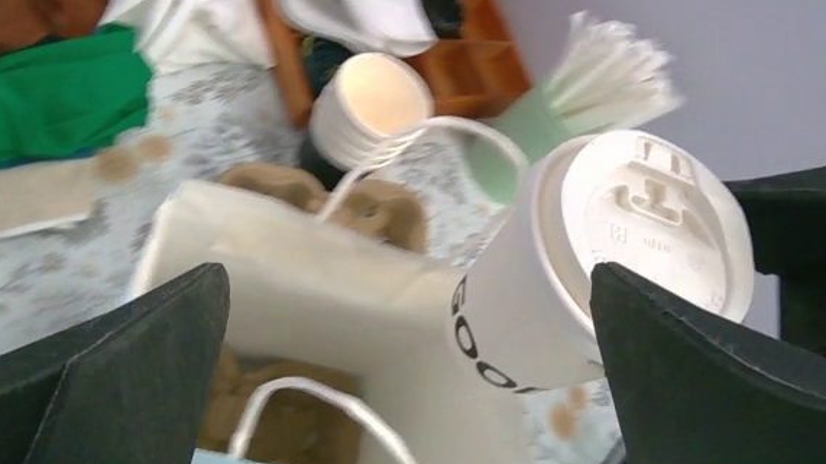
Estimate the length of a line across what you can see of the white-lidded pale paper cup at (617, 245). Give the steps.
Physical span ≈ 11.7 cm
Opposite edges: (451, 312), (733, 199)
Span in pixels = √((733 − 451)² + (312 − 199)²) = 304 px
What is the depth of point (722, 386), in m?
0.09
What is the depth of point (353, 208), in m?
0.62
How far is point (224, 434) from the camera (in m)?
0.47
